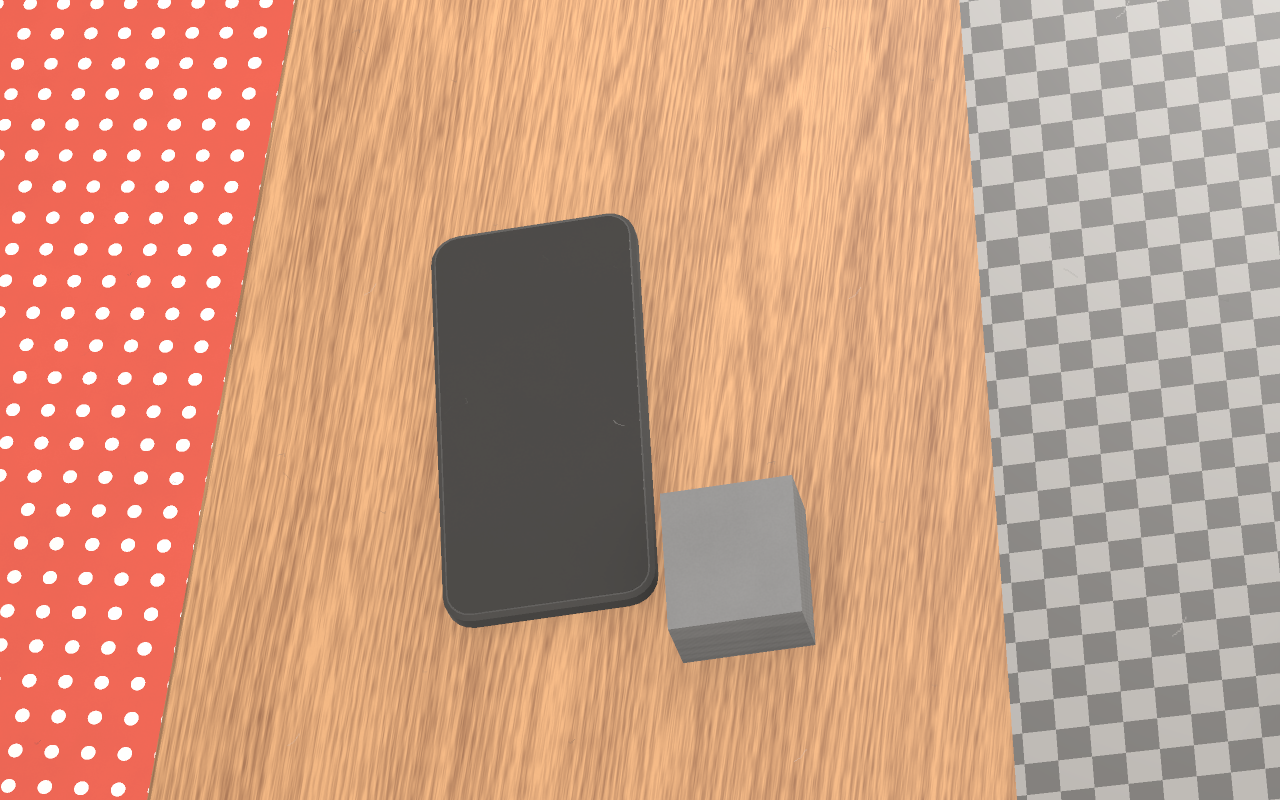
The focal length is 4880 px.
Need depth of the block at (737, 569) from the camera.
156 cm.
For the log: distance between the phone at (542, 422) and the spot at pixel (778, 387)?
8 cm.
Measure the straight-line distance from the block at (737, 569) to the spot at pixel (363, 240).
21 cm.
Tell me how far it is between the spot at pixel (1186, 635) and the spot at pixel (624, 641).
18 cm.
How far off is the phone at (542, 422) from whoever took this picture?
162 cm.
